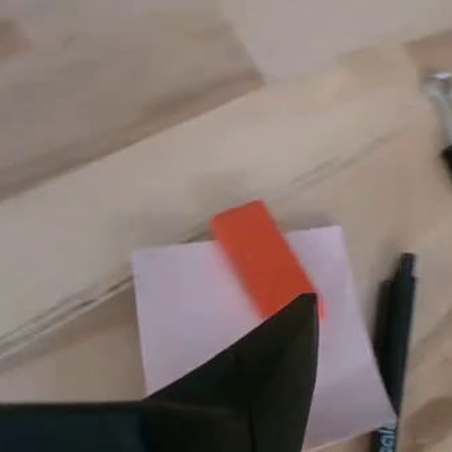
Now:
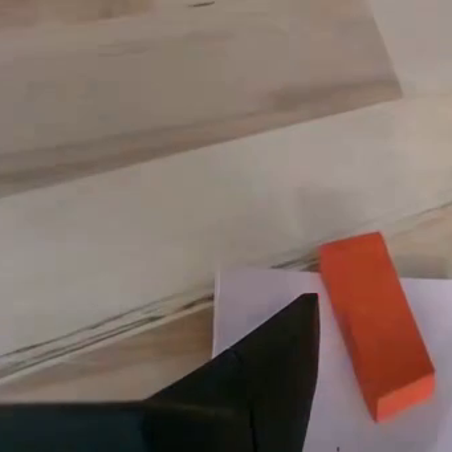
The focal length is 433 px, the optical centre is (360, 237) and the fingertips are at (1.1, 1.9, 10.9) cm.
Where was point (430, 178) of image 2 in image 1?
[302, 147]
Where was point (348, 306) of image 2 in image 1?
[244, 262]
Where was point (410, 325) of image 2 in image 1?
[293, 267]
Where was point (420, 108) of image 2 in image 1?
[284, 91]
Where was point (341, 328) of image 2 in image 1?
[239, 279]
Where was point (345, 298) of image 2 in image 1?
[240, 256]
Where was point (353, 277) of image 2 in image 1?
[243, 238]
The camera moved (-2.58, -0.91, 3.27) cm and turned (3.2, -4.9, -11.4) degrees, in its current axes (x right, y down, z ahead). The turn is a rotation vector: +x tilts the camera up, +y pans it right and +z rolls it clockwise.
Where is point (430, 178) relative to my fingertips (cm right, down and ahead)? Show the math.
Match in image 1: (302, 147)
Lens distortion: small
With the camera's turn undone = (302, 147) rotated by (-3.2, 4.9, 11.4) degrees = (356, 166)
Disparity in x = 356 - 430 = -74 px
Pixels from centre = 356 - 360 = -4 px
Depth = (focal length * move right - pixels from centre * move ahead) / disparity = (433 * (-2.58) - (-4) * 3.27) / (-74) = (-1117.14 - (-13.08)) / (-74) = -1104.06 / (-74) = 14.9 cm
Right of the camera = (x - centre x) * depth / focal length = (430 - 360) * 14.9 / 433 = 2.4 cm
Down from the camera = (y - centre y) * depth / focal length = (178 - 237) * 14.9 / 433 = -2.0 cm
Offset = (right, down, depth) - fingertips = (2.4, -2.0, 14.9) - (1.1, 1.9, 10.9) = (1.3, -3.9, 4.0) cm
Between the fingers? no
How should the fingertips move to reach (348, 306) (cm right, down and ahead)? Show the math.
Match in image 1: (244, 262)
Lens distortion: small
With the camera's turn undone = (244, 262) rotated by (-3.2, 4.9, 11.4) degrees = (277, 266)
Disparity in x = 277 - 348 = -71 px
Pixels from centre = 277 - 360 = -83 px
Depth = (focal length * move right - pixels from centre * move ahead) / disparity = (433 * (-2.58) - (-83) * 3.27) / (-71) = (-1117.14 - (-271.41)) / (-71) = -845.73 / (-71) = 11.9 cm
Right of the camera = (x - centre x) * depth / focal length = (348 - 360) * 11.9 / 433 = -0.3 cm
Down from the camera = (y - centre y) * depth / focal length = (306 - 237) * 11.9 / 433 = 1.9 cm
Offset = (right, down, depth) - fingertips = (-0.3, 1.9, 11.9) - (1.1, 1.9, 10.9) = (-1.4, 0.0, 1.0) cm
Between the fingers? maybe
